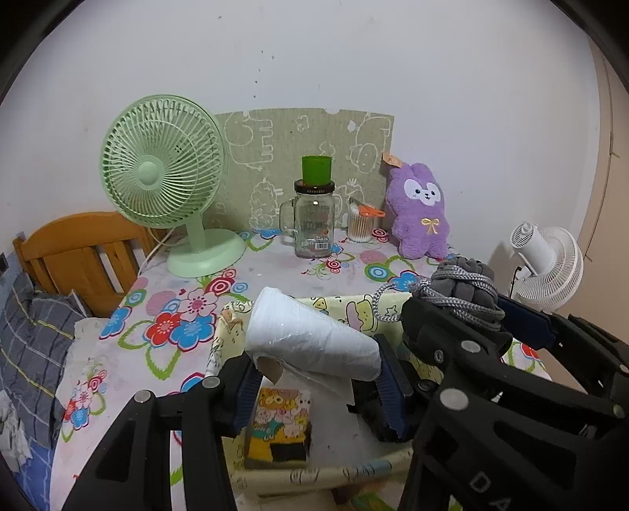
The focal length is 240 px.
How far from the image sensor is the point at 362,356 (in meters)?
0.092

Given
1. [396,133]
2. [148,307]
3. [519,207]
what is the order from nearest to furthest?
[148,307] → [396,133] → [519,207]

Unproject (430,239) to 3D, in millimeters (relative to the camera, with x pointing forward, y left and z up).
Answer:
(452, -231, 73)

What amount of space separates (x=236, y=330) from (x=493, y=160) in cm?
74.0

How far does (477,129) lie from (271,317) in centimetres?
68.7

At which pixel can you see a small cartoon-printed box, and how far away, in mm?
(280, 427), 179 mm

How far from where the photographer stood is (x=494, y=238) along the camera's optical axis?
643mm

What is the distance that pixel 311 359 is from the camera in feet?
0.293

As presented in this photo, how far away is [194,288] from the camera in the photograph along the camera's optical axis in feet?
1.263

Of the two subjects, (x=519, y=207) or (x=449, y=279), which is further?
(x=519, y=207)

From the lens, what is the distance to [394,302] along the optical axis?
230 millimetres

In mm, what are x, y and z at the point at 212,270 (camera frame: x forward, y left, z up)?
(422, 194, 8)

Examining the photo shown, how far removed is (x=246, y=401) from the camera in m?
0.075

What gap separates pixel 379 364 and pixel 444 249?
46.3 cm

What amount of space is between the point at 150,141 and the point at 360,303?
0.333m

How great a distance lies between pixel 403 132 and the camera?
0.460 meters

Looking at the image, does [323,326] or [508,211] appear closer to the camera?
[323,326]

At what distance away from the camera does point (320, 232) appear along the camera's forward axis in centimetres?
43.3
